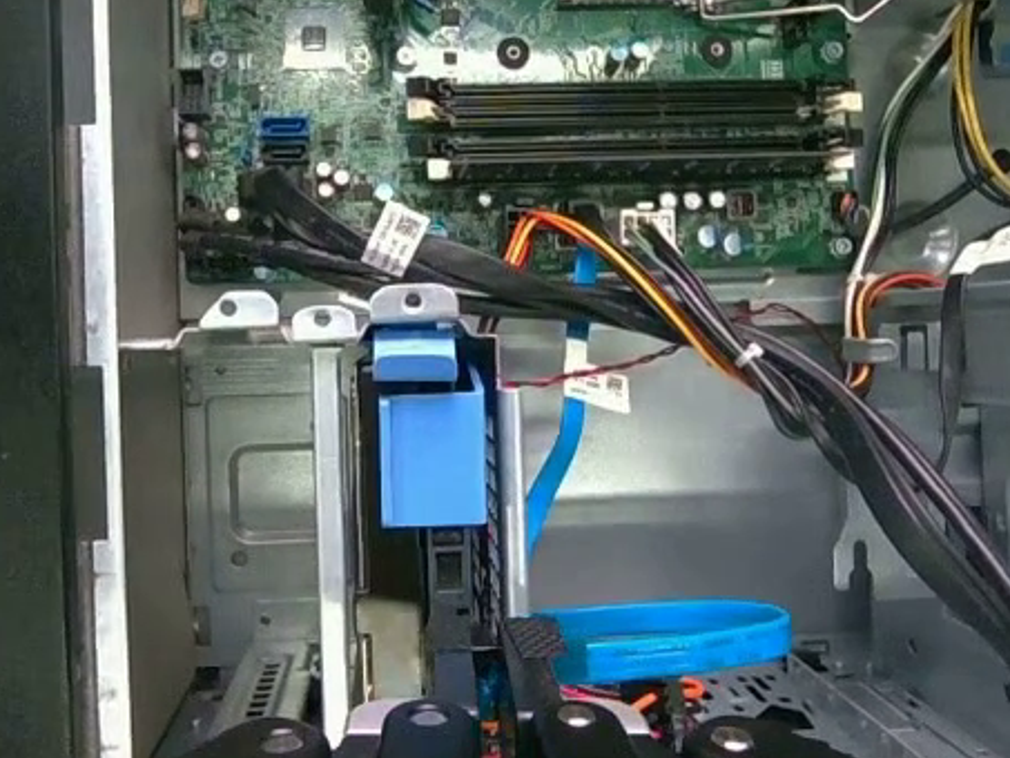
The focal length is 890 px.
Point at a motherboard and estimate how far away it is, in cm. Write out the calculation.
Position in the image: (442, 14)
Opposite edges: (177, 23), (846, 23)
Span in the image = 846 − 177 = 669 px
Physical span ≈ 24.2 cm
Distance from the camera = focal length × physical span / span in the image = 890 × 24.2 / 669 = 32.2 cm
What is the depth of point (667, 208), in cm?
30.8
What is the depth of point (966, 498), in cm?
26.0
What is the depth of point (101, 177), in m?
0.163
